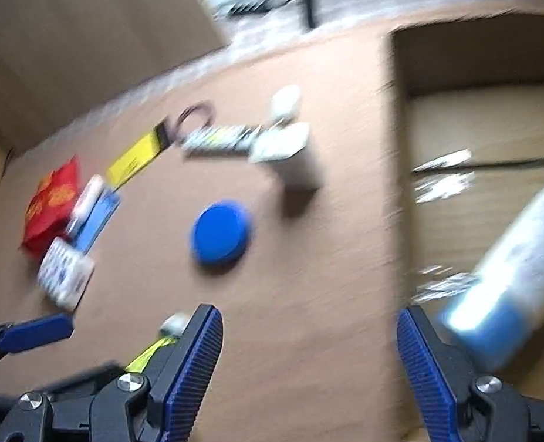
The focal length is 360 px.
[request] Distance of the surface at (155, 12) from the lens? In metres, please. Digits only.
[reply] 0.404
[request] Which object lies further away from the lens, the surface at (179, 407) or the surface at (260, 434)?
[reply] surface at (260, 434)
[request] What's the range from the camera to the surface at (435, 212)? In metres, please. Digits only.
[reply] 0.222
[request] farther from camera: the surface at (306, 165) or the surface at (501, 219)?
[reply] surface at (306, 165)
